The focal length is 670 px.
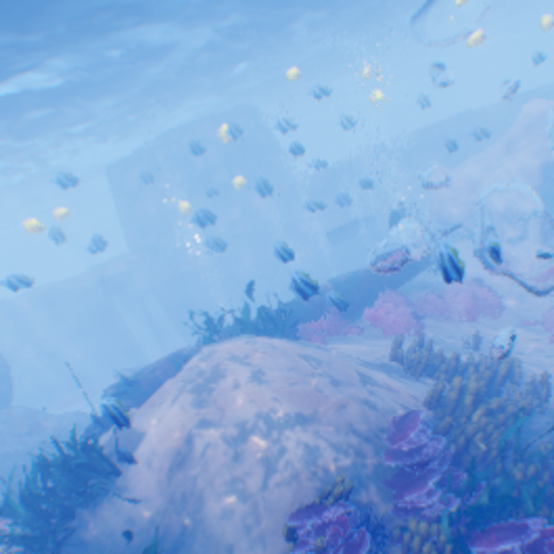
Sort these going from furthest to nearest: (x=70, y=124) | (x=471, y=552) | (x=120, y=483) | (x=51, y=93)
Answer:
(x=70, y=124)
(x=51, y=93)
(x=120, y=483)
(x=471, y=552)

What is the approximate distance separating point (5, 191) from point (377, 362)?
42.3 metres

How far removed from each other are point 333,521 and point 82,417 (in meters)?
15.5

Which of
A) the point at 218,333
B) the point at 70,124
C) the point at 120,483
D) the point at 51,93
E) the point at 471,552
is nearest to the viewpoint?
the point at 471,552

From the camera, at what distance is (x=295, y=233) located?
35.3 meters

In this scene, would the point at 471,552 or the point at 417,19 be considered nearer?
the point at 471,552

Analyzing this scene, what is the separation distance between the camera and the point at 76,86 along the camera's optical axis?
29.0 meters

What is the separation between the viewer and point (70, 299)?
119 feet

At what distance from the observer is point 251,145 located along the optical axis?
37.9 m

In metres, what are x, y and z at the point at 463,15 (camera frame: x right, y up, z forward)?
(12.43, 16.87, 45.81)

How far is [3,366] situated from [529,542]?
2139 cm

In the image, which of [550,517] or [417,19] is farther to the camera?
[417,19]

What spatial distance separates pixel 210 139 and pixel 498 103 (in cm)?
1562

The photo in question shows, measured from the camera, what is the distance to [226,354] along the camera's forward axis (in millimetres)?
12017

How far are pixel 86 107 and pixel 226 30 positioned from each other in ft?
27.9

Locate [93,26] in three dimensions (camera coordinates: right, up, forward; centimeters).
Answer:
(-563, 762, 2263)

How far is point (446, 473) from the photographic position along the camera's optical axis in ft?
31.3

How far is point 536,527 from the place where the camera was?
319 inches

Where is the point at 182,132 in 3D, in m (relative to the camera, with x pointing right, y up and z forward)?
(-4.98, 7.58, 38.45)

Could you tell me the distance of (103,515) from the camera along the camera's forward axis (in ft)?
34.4

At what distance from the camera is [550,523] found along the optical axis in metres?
8.08

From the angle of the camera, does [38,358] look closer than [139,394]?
No

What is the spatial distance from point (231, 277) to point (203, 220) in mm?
16647
